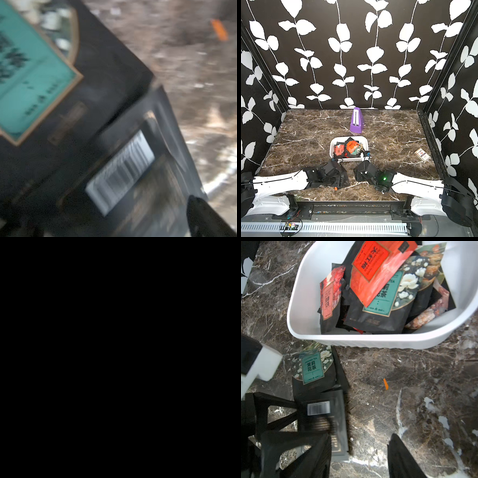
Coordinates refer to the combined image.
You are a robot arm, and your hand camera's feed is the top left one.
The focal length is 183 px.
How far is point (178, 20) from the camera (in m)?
0.114
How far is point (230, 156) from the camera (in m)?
0.140
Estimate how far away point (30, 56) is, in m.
0.070
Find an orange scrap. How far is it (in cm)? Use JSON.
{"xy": [219, 30], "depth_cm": 12.4}
